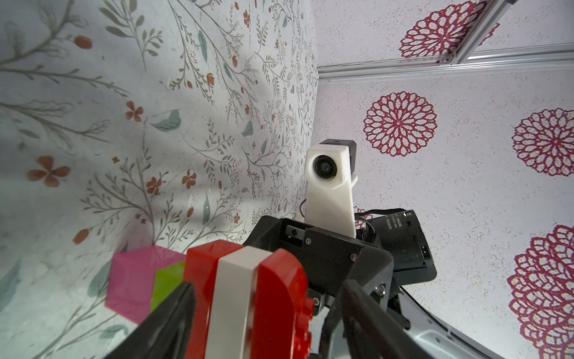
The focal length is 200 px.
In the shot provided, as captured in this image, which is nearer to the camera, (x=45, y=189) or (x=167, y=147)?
(x=45, y=189)

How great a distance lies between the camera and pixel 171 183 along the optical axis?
0.162 metres

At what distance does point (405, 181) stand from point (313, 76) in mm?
432

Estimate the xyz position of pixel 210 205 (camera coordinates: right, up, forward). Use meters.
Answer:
(-0.066, -0.027, 0.212)

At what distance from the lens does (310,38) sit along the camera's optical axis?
0.561m

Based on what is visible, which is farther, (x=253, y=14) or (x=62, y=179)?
(x=253, y=14)

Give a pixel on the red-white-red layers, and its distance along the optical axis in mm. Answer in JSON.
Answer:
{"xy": [236, 296], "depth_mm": 90}

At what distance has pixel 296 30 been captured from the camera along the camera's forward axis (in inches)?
17.21

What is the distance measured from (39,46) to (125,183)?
0.228 ft

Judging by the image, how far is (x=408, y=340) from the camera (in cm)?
6.1

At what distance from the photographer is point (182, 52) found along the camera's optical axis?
0.163 metres

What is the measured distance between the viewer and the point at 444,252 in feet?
1.936

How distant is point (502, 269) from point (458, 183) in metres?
0.234

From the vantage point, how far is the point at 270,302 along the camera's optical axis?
3.44 inches

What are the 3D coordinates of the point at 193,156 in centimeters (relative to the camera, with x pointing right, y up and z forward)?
(-7.3, 1.9, 18.4)

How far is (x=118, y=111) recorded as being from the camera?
11.9 centimetres

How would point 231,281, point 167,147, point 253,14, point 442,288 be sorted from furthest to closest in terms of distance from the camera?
1. point 442,288
2. point 253,14
3. point 167,147
4. point 231,281

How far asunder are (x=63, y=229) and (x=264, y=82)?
283 millimetres
